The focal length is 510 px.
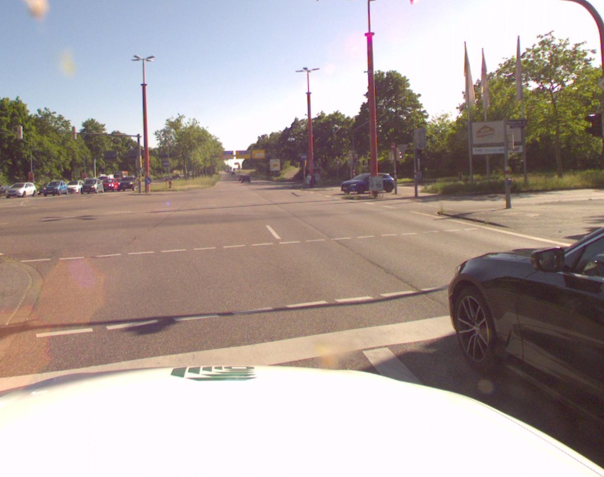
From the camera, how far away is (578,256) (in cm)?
346

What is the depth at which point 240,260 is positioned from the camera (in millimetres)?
9471

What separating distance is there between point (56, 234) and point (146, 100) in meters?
35.2

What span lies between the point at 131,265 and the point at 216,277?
179cm

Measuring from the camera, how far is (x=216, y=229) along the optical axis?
14.5m

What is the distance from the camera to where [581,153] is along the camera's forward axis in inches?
3089

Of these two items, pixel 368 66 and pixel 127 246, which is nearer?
pixel 127 246

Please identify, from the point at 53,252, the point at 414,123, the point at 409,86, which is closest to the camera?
the point at 53,252

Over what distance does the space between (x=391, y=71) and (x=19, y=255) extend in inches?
2527

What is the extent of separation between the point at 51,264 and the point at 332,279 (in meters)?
5.10

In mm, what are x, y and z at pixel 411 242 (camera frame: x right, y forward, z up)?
(2289, 12084, -37)

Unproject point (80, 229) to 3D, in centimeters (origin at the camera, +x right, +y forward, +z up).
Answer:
(-657, 1427, 20)

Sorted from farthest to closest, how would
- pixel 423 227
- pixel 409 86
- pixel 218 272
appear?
pixel 409 86, pixel 423 227, pixel 218 272

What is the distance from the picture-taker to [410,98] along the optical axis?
6845 centimetres

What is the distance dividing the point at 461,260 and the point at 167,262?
5766 millimetres

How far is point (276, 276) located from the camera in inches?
315

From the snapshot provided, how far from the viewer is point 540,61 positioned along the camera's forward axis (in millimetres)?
38958

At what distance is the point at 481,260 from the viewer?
4.44 m

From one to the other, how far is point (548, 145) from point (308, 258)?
77936 mm

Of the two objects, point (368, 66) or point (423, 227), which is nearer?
point (423, 227)

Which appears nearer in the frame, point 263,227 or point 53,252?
point 53,252

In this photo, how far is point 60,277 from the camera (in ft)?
24.9

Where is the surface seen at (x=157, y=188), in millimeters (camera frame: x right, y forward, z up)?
(-14170, 47842, 4654)
